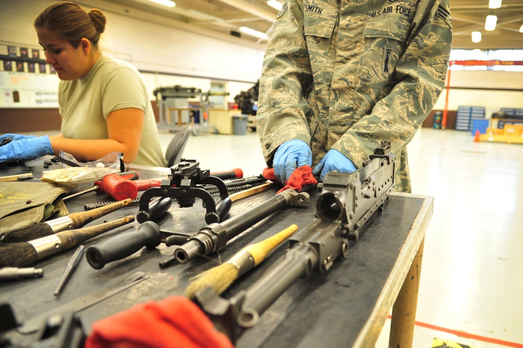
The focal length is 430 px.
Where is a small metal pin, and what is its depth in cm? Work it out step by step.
Pixel: (69, 269)
Edges: (55, 295), (82, 245)
Size in pixels = √((82 - 55)² + (295 - 245)²) = 57 px
True size ≈ 9.2 cm
Depth = focal length × true size / size in pixels = 430 × 9.2 / 57 = 69.4 cm
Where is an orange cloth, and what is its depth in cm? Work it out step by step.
Pixel: (294, 178)
Edges: (263, 177), (315, 178)
Size in pixels = √((315 - 263)² + (178 - 177)²) = 52 px
True size ≈ 12.8 cm
Depth = focal length × true size / size in pixels = 430 × 12.8 / 52 = 105.8 cm
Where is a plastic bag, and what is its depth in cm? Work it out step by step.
Pixel: (76, 175)
Edges: (40, 179), (118, 170)
Size in pixels = √((118 - 40)² + (179 - 170)²) = 79 px
True size ≈ 21.0 cm
Depth = focal length × true size / size in pixels = 430 × 21.0 / 79 = 114.3 cm
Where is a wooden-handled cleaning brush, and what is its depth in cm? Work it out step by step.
Pixel: (237, 264)
Edges: (186, 295), (297, 227)
Size in pixels = √((297 - 186)² + (295 - 227)²) = 130 px
True size ≈ 19.0 cm
Depth = focal length × true size / size in pixels = 430 × 19.0 / 130 = 62.8 cm
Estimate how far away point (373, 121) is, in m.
1.123
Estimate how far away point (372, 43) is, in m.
1.221
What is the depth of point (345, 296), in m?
0.623
